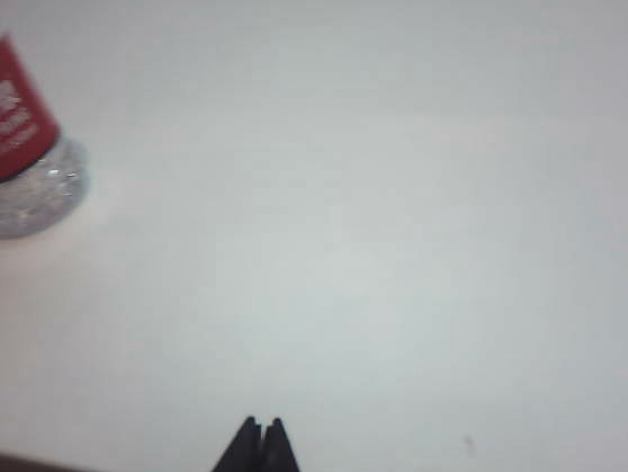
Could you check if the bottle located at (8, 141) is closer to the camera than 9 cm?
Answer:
No
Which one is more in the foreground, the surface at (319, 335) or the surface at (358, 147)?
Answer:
The surface at (319, 335) is in front.
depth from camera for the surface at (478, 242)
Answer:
About 22.2 cm from the camera.
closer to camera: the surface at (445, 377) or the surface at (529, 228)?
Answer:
The surface at (445, 377) is in front.
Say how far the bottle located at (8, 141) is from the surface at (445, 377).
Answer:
Somewhere around 20.5 cm.
